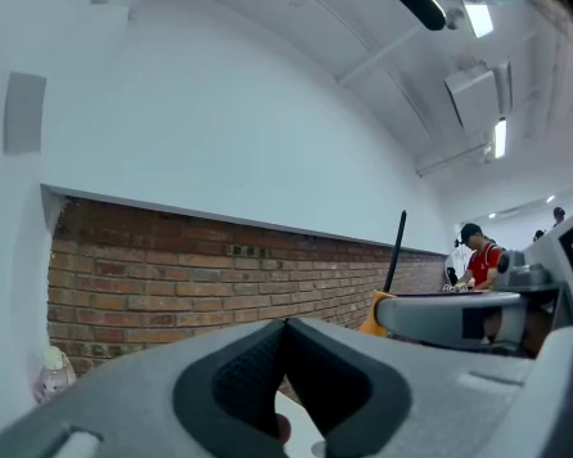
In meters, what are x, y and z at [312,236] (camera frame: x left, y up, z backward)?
(-0.162, -0.044, -1.185)

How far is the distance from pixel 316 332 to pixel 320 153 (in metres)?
1.240

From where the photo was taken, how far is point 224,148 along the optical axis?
761 millimetres

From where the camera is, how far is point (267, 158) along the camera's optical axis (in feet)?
2.956

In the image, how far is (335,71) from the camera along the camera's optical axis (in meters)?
1.671

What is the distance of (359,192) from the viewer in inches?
54.79

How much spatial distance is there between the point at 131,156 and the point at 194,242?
15.85 inches

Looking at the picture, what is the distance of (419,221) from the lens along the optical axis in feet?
7.641

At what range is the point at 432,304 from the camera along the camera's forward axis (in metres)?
0.096

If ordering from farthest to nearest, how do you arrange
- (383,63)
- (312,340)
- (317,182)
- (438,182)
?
(438,182) → (383,63) → (317,182) → (312,340)

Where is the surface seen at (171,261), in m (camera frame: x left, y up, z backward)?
(0.445, -0.128, -0.684)

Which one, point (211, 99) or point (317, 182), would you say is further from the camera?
point (317, 182)

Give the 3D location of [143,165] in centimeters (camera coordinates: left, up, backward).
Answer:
(48.4, 21.4, -55.1)

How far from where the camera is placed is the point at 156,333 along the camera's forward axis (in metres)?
0.583

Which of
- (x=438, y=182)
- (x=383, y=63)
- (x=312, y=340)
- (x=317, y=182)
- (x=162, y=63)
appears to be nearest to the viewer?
(x=312, y=340)

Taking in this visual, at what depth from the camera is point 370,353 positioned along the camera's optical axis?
0.067 meters

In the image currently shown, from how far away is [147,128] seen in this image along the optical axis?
571 millimetres

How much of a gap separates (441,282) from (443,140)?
2677 mm

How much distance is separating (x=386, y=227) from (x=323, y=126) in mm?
980

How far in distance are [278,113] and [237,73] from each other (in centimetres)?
33.0

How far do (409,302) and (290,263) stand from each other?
3.078ft

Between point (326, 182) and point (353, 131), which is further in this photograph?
point (353, 131)

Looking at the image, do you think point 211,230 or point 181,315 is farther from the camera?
point 211,230
